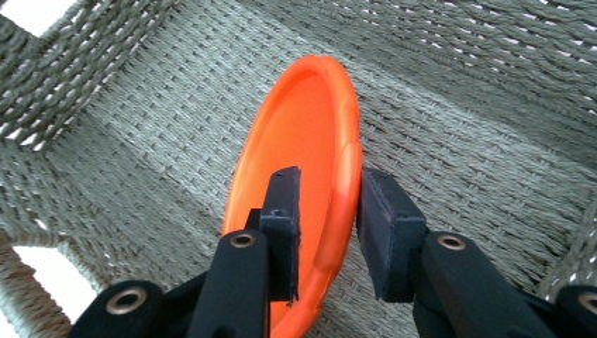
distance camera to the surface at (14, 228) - 15.5 cm.
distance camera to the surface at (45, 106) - 26.0 cm.
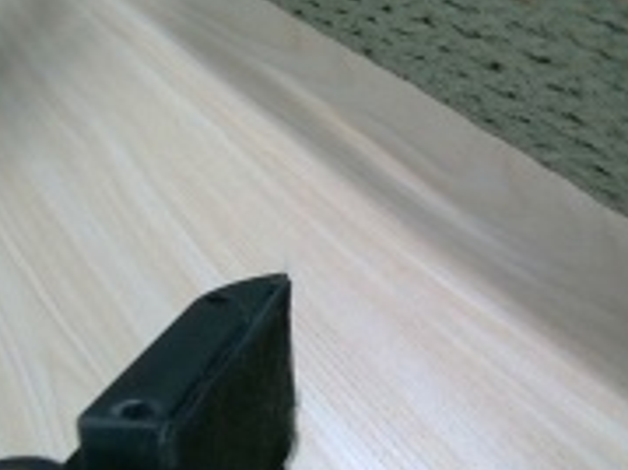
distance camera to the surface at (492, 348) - 22.2 cm.
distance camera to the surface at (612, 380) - 19.6 cm.
